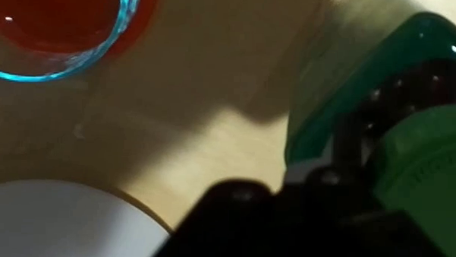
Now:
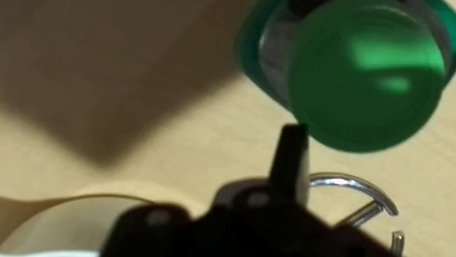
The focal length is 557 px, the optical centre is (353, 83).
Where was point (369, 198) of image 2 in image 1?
out of view
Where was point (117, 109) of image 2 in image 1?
hidden
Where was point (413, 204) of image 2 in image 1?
out of view
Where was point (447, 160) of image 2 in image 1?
out of view
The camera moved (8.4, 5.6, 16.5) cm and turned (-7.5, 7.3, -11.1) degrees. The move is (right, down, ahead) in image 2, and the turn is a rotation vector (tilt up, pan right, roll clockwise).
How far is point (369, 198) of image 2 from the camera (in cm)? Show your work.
Same point in image 1: out of view, so can't triangulate
Depth: about 45.9 cm
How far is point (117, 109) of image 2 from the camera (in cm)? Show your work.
Same point in image 1: hidden, so can't triangulate
Depth: about 39.8 cm
